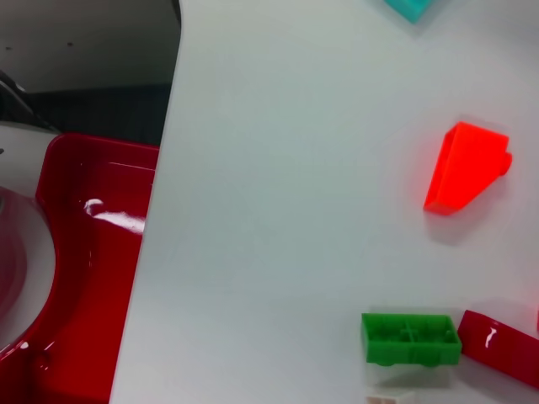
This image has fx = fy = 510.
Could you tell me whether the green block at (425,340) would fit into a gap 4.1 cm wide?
Yes

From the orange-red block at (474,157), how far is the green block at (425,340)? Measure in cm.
6.6 cm

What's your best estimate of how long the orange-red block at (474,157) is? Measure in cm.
3.0 cm

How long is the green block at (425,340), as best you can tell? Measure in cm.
3.2 cm

